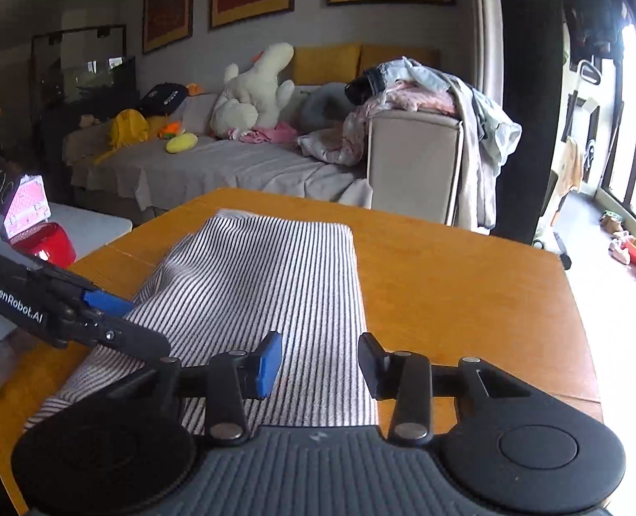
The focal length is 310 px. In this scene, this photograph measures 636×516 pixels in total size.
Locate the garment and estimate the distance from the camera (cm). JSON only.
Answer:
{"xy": [273, 283], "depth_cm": 24.3}

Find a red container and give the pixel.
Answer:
(46,241)

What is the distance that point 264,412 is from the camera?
0.155 m

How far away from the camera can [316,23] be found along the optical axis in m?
1.408

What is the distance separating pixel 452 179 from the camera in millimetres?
725

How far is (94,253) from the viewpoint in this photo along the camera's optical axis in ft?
1.162

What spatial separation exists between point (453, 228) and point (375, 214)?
0.115 m

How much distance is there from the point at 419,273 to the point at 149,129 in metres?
2.106

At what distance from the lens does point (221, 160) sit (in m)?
1.150

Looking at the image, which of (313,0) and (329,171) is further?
(313,0)

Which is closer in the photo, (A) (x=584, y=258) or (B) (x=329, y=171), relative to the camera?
(B) (x=329, y=171)

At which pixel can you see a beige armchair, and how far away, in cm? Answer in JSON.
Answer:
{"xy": [416, 162], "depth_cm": 75.0}

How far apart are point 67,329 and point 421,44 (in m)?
1.707

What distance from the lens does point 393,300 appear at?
277 millimetres

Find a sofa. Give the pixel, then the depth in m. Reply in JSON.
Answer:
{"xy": [231, 166], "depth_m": 1.074}

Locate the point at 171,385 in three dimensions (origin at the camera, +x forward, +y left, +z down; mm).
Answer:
(72, 39, 34)

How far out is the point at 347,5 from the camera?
1286 mm

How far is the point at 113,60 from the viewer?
6.656ft

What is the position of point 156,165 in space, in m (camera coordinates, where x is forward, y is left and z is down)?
(1.257, 0.739, -0.428)

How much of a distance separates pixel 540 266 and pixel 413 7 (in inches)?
60.44

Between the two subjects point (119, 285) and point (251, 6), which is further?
point (251, 6)
